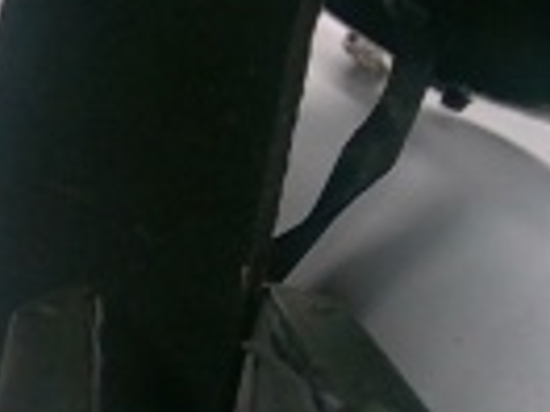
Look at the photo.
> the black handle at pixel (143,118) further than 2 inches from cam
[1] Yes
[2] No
1
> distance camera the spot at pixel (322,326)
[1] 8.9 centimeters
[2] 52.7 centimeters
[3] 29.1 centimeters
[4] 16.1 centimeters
1
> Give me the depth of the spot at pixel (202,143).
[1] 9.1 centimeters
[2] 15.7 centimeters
1
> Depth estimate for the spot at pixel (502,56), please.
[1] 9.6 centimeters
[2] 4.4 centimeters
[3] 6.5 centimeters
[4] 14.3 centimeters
4
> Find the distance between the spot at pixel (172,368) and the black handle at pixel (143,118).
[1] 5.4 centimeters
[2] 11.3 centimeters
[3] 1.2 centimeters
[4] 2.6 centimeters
4
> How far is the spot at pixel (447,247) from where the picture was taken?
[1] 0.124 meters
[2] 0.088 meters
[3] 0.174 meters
3
